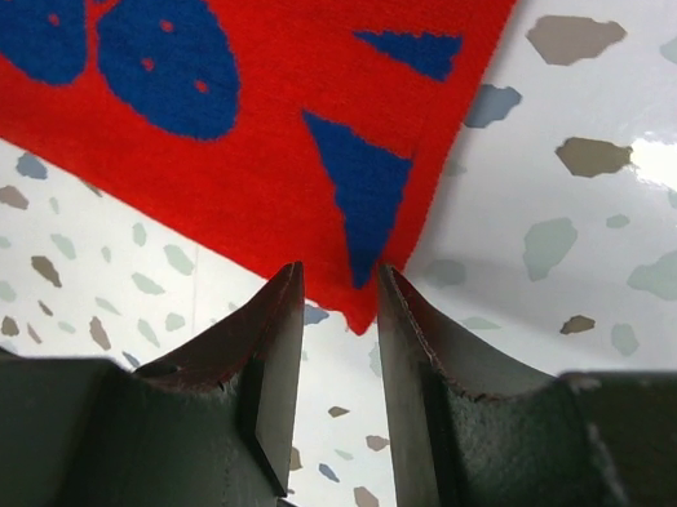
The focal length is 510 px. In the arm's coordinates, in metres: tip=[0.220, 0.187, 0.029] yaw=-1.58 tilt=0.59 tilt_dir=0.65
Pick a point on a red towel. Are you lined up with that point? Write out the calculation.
Red towel: pixel (244, 3)
Where the gripper would land: (360, 249)
Error right in the image ≈ -0.035 m
Error up in the image ≈ 0.074 m
Image right, in the arm's axes = (cos(yaw), sin(yaw)) = (cos(-1.58), sin(-1.58)) = (-0.009, -1.000)
Image up, in the arm's axes = (-sin(yaw), cos(yaw)) = (1.000, -0.009)
Move = error right × image right + error up × image up = -0.035 × (-0.009, -1.000) + 0.074 × (1.000, -0.009) = (0.074, 0.034) m
New position = tip + move = (0.220, 0.187) + (0.074, 0.034) = (0.294, 0.221) m
Distance to move = √(0.074² + 0.034²) = 0.081 m
Lined up (within 0.02 m)? 0.081 ≥ 0.02, so no
